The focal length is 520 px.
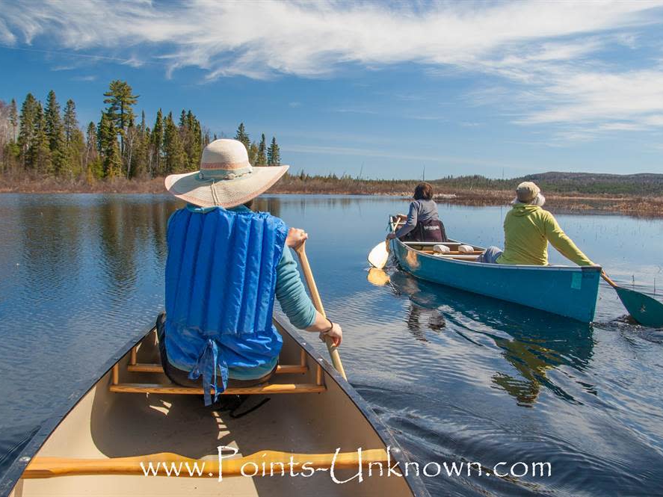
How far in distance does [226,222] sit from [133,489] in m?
1.30

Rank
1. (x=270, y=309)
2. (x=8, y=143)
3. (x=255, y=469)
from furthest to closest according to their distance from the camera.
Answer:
(x=8, y=143), (x=270, y=309), (x=255, y=469)

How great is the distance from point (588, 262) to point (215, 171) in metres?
5.22

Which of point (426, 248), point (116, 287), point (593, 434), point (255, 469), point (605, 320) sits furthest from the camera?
point (426, 248)

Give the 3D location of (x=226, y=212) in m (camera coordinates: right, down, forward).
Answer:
(-0.51, -0.17, 2.52)

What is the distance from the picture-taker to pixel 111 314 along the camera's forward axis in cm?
691

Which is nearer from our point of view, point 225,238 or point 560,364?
point 225,238

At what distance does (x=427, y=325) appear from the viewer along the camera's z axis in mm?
6816

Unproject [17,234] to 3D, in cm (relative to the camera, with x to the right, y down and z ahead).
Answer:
(-856, -39, 1435)

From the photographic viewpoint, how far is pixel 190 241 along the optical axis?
255 cm

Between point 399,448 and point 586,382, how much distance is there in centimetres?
331

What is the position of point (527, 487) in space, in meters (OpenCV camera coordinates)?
(1.19, 1.46, 3.11)

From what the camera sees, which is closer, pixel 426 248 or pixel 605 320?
pixel 605 320

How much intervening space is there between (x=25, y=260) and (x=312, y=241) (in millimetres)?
7245

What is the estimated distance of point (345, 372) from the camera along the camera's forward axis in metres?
4.93

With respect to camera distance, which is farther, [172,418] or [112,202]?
[112,202]

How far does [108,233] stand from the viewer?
15.5 m

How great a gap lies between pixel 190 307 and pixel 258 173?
0.80 meters

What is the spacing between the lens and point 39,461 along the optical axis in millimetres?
2100

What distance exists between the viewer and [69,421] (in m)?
2.51

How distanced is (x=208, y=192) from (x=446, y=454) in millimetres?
2352

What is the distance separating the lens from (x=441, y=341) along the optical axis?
6096mm

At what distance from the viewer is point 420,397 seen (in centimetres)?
442
